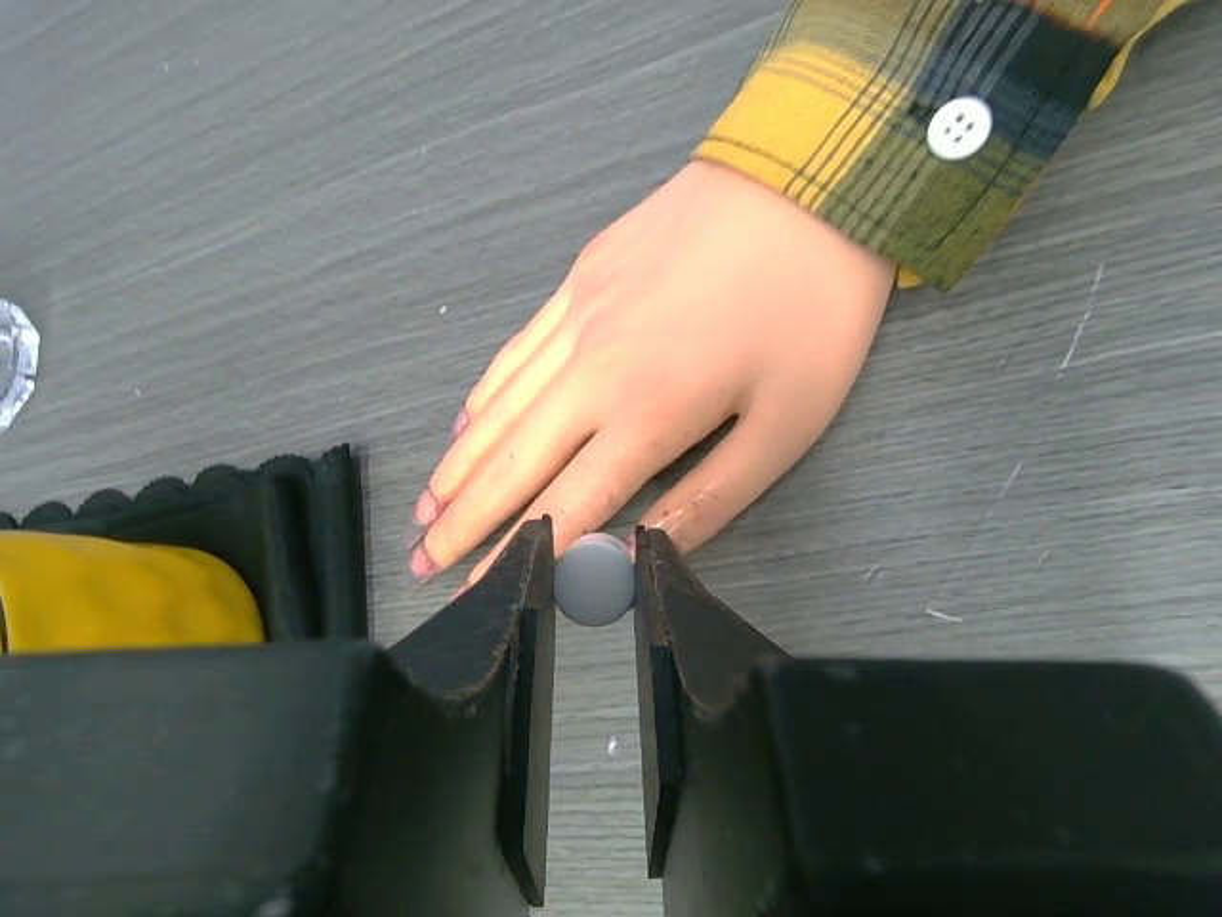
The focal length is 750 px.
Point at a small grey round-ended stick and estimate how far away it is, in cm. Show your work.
Position in the image: (592, 587)
Edge pixels: (593, 533), (593, 625)
Apparent span = 625 - 533 = 92 px
True span ≈ 1.5 cm
Distance from the camera = focal length · true span / apparent span = 750 · 1.5 / 92 = 12.2 cm
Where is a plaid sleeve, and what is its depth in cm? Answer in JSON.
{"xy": [825, 123], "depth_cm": 17.1}
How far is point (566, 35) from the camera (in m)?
0.257
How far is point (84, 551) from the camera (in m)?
0.213
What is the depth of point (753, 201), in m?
0.180
